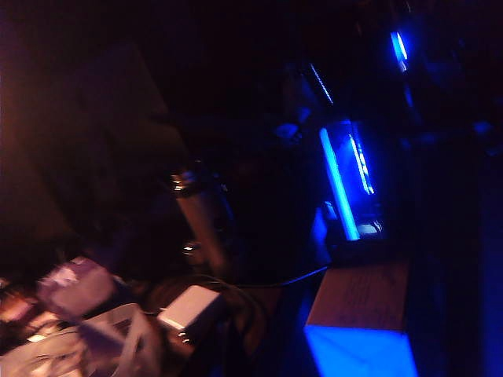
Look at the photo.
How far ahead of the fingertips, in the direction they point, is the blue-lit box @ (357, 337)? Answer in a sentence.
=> The gripper's remaining advance to be level with the blue-lit box @ (357, 337) is 19.5 cm.
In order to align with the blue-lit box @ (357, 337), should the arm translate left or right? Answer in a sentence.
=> For alignment with the blue-lit box @ (357, 337), the direction of travel is right.
